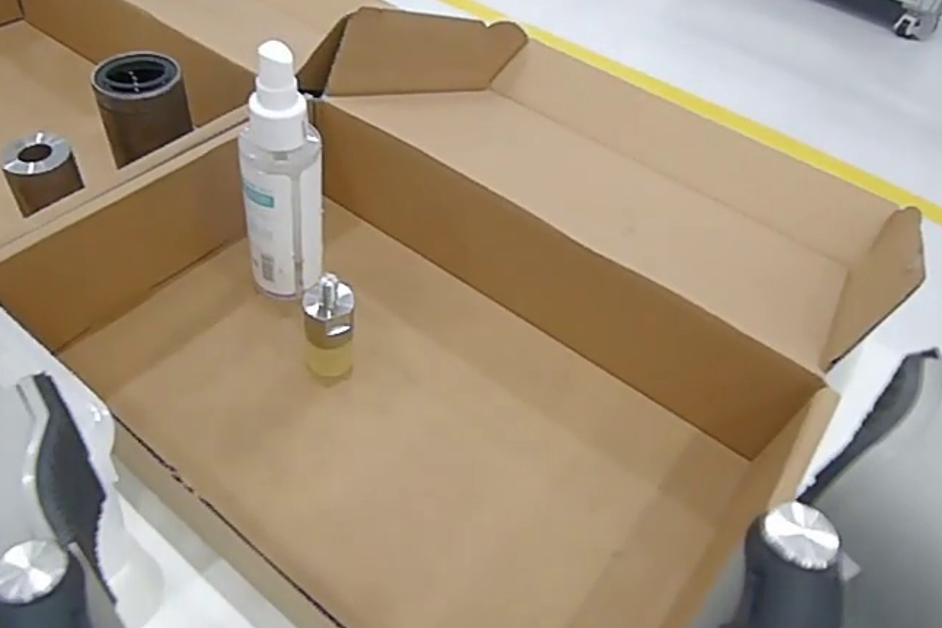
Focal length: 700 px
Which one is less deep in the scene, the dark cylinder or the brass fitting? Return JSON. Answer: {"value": "brass fitting"}
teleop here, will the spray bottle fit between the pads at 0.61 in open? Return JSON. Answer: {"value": false}
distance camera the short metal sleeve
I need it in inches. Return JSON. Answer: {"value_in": 14.7}
